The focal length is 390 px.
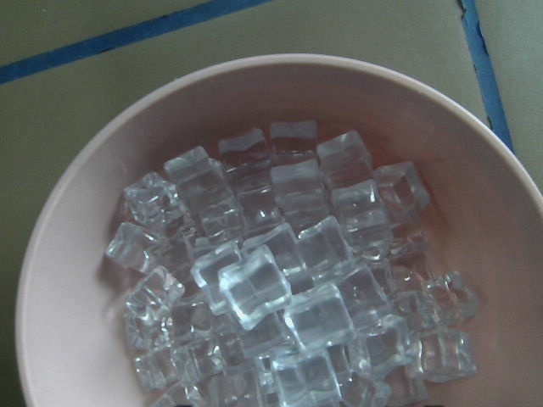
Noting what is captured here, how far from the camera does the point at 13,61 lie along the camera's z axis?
23.6 centimetres

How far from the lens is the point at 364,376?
0.185 meters

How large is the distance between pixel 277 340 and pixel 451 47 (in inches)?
7.51

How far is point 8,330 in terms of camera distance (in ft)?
0.806

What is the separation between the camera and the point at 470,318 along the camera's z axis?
0.597ft

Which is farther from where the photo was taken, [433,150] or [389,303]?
[389,303]

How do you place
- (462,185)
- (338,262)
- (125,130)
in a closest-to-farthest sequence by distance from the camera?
(125,130), (462,185), (338,262)

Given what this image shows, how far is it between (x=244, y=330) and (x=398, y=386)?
0.079 meters

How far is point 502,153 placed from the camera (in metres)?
0.135

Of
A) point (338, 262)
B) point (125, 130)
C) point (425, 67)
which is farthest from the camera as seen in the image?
point (425, 67)

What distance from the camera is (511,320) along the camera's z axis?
163 mm

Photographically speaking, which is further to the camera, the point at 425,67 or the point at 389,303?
the point at 425,67

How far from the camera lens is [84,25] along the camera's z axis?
23.4 cm

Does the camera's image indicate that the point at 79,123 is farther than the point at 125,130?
Yes

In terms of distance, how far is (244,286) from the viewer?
17.9 cm

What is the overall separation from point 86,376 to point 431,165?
17.7 centimetres

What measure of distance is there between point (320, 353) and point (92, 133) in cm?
18.1

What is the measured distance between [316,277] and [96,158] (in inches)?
4.20

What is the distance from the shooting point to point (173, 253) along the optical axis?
0.187 metres

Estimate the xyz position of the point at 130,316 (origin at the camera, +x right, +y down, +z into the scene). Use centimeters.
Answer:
(-6.9, 5.5, 18.9)

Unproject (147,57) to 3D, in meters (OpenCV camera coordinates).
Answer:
(-0.075, -0.087, 0.234)

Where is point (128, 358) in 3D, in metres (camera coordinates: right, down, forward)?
(-0.071, 0.077, 0.192)

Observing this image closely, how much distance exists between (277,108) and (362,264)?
0.082 meters
